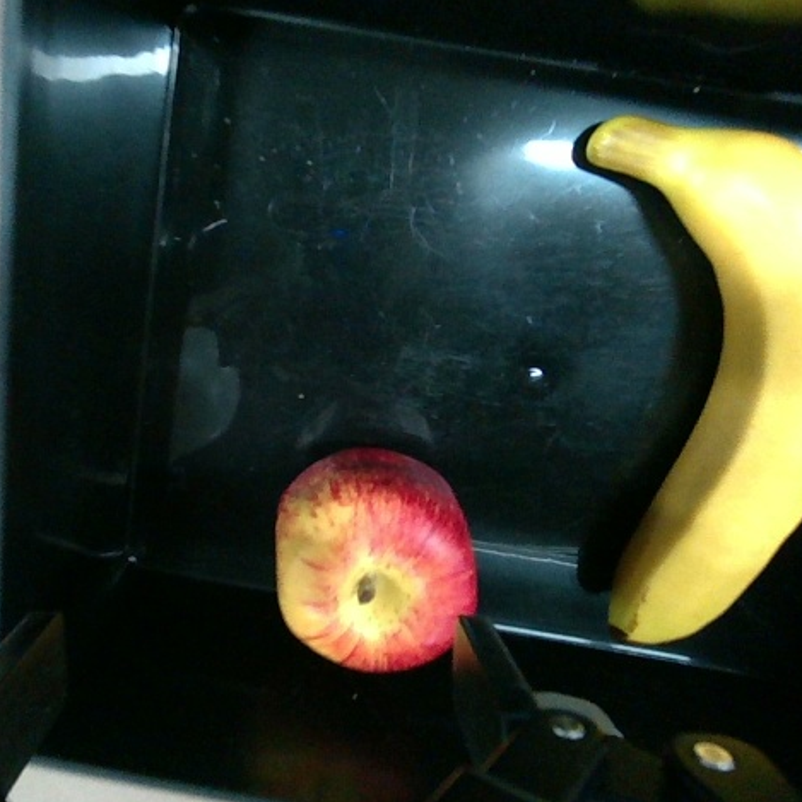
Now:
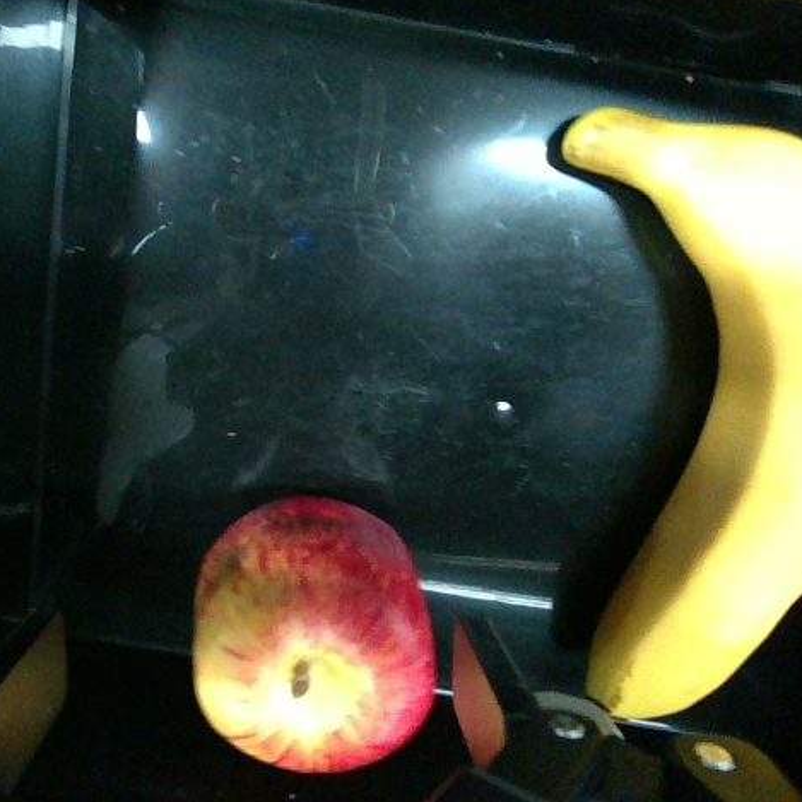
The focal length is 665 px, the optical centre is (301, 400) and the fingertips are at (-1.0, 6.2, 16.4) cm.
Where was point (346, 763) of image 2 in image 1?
[402, 662]
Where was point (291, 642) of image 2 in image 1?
[359, 556]
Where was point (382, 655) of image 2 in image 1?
[433, 568]
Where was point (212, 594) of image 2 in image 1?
[293, 520]
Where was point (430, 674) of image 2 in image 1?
[473, 586]
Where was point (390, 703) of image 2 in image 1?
[440, 609]
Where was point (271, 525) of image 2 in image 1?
[339, 467]
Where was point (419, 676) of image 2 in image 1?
[465, 587]
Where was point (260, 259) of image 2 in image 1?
[328, 246]
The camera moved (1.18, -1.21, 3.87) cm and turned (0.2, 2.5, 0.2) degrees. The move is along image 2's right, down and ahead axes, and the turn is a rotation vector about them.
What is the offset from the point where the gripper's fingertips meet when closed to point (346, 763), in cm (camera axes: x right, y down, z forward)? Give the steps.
Same point in image 1: (402, 662)
Lens distortion: small
With the camera's turn undone = (402, 662) rotated by (-0.2, -2.5, -0.2) degrees = (374, 663)
Parallax in y = 663 − 763 = -100 px
Pixels from centre = 663 − 400 = 263 px
Depth = (focal length × move down − pixels from centre × move ahead) ÷ parallax = (665 × (-1.21) − 263 × 3.87) ÷ (-100) = (-804.65 − 1017.81) ÷ (-100) = -1822.46 ÷ (-100) = 18.2 cm
Right of the camera = (x − centre x) × depth ÷ focal length = (346 − 301) × 18.2 ÷ 665 = 1.2 cm
Down from the camera = (y − centre y) × depth ÷ focal length = (763 − 400) × 18.2 ÷ 665 = 9.9 cm
Offset = (right, down, depth) − fingertips = (1.2, 9.9, 18.2) − (-1.0, 6.2, 16.4) = (2.2, 3.7, 1.8) cm
Would closing now pinch that exact spot? no
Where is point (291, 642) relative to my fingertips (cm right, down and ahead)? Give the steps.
Same point in image 1: (359, 556)
Lens distortion: small
With the camera's turn undone = (359, 556) rotated by (-0.2, -2.5, -0.2) degrees = (330, 558)
Parallax in y = 558 − 642 = -84 px
Pixels from centre = 558 − 400 = 158 px
Depth = (focal length × move down − pixels from centre × move ahead) ÷ parallax = (665 × (-1.21) − 158 × 3.87) ÷ (-84) = (-804.65 − 611.46) ÷ (-84) = -1416.11 ÷ (-84) = 16.9 cm
Right of the camera = (x − centre x) × depth ÷ focal length = (291 − 301) × 16.9 ÷ 665 = -0.3 cm
Down from the camera = (y − centre y) × depth ÷ focal length = (642 − 400) × 16.9 ÷ 665 = 6.2 cm
Offset = (right, down, depth) − fingertips = (-0.3, 6.2, 16.9) − (-1.0, 6.2, 16.4) = (0.7, 0.0, 0.5) cm
Would closing now pinch that exact spot? yes
